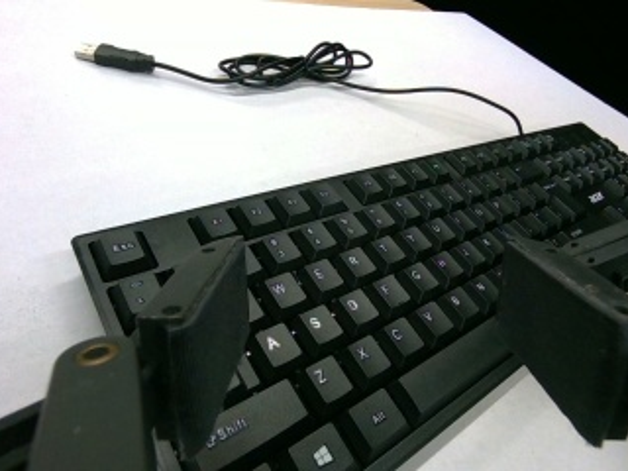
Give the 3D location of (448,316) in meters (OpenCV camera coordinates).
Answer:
(0.060, 0.036, 0.187)

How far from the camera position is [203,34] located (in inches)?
13.88

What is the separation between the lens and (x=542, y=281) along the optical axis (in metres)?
0.081

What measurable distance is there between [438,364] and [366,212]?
0.080 m

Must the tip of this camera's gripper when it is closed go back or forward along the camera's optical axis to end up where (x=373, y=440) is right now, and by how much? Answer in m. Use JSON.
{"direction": "forward", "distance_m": 0.026}

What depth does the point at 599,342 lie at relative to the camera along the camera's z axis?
66 mm

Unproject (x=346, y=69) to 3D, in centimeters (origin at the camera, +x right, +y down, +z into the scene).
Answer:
(2.8, -13.8, 35.2)

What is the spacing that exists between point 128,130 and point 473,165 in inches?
8.25

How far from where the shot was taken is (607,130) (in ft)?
1.464

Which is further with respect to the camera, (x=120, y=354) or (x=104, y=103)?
(x=104, y=103)

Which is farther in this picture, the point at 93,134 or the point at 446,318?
the point at 93,134

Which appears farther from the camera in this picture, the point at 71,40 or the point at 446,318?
the point at 71,40

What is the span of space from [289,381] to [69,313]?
0.086 metres

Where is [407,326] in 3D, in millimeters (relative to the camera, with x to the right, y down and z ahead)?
(38, 37, 172)

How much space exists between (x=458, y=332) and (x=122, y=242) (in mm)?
142

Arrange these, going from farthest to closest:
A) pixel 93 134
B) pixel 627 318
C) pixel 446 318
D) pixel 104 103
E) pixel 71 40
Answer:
pixel 71 40
pixel 104 103
pixel 93 134
pixel 446 318
pixel 627 318

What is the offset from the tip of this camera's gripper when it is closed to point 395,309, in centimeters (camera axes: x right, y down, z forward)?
(1.8, 2.3, 6.4)

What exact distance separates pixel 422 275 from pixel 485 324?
3.5cm

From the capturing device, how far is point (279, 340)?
6.03 inches

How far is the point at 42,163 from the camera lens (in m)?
0.211

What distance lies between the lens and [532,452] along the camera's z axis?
16.8 cm

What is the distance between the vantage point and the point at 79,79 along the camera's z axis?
266 mm

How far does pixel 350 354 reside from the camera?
157mm

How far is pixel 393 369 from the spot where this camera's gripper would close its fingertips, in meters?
0.067

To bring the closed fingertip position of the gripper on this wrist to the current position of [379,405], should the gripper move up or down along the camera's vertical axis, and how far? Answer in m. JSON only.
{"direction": "down", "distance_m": 0.052}

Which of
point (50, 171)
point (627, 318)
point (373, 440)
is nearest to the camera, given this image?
point (627, 318)

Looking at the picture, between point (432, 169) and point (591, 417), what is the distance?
7.92 inches
